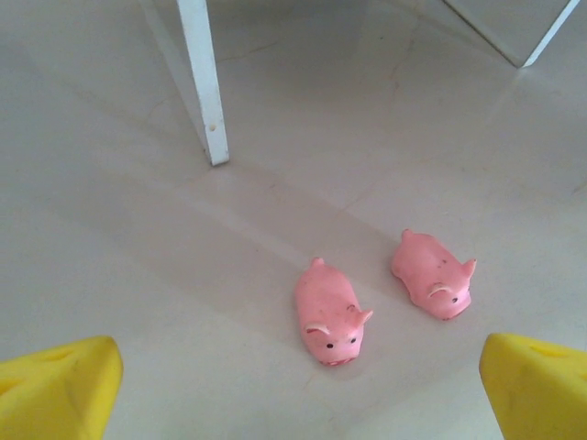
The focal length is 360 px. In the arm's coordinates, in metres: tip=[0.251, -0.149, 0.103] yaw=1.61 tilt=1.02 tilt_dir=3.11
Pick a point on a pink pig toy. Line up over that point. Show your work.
Pink pig toy: pixel (333, 320)
Going straight down, the gripper lands at: (279, 396)
Error right in the picture ≈ 0.022 m
Error up in the picture ≈ 0.029 m
Picture right, in the arm's axes = (cos(yaw), sin(yaw)) = (cos(1.61), sin(1.61)) = (-0.039, 0.999)
Picture up, in the arm's axes = (-sin(yaw), cos(yaw)) = (-0.999, -0.039)
Move = error right × picture right + error up × picture up = 0.022 × (-0.039, 0.999) + 0.029 × (-0.999, -0.039) = (-0.030, 0.021) m
Goal = tip + move = (0.251, -0.149) + (-0.030, 0.021) = (0.221, -0.128) m
Distance to move = √((-0.030)² + 0.021²) = 0.037 m
Lined up before moving (within 0.02 m)? 0.037 ≥ 0.02, so no
